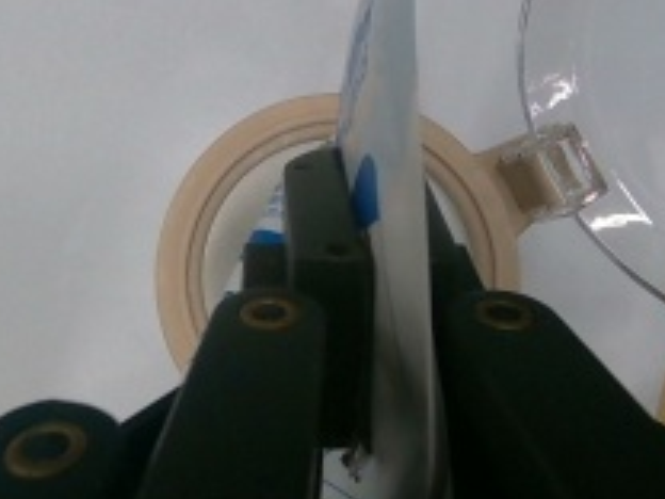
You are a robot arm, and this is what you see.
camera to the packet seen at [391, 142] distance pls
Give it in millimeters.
91 millimeters
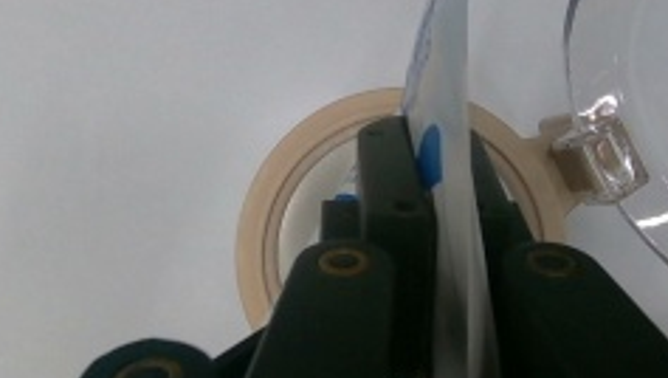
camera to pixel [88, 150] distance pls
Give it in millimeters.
236 millimeters
